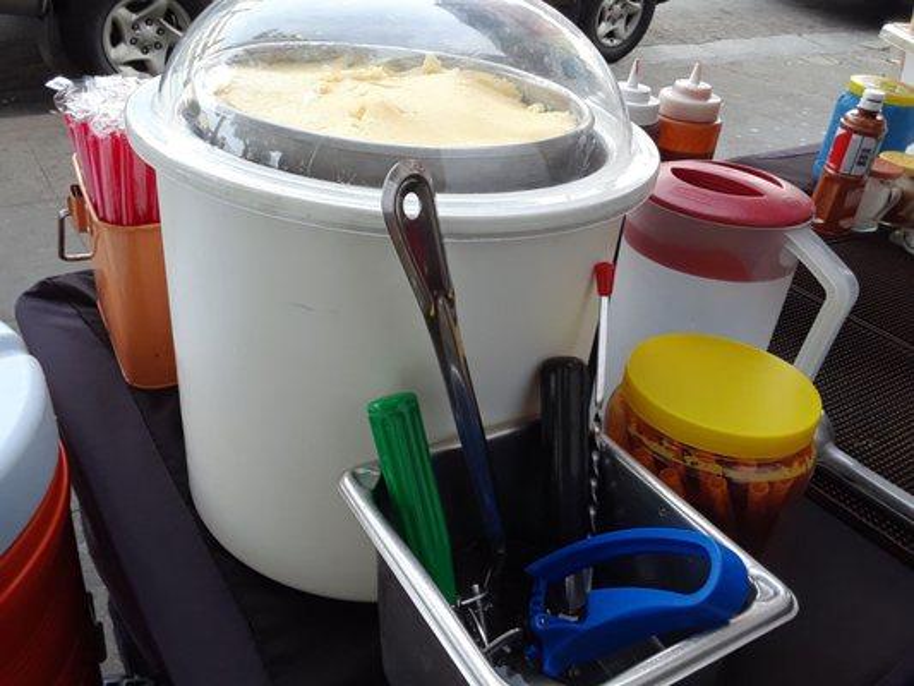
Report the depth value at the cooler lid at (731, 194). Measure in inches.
About 38.8 inches.
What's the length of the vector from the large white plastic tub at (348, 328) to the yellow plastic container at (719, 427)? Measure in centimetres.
About 24.3 centimetres.
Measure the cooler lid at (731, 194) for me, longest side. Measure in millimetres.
About 121 millimetres.
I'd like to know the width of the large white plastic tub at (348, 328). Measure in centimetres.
About 35.0 centimetres.
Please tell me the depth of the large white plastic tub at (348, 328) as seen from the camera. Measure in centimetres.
About 76.8 centimetres.
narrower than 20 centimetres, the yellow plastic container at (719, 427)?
Yep.
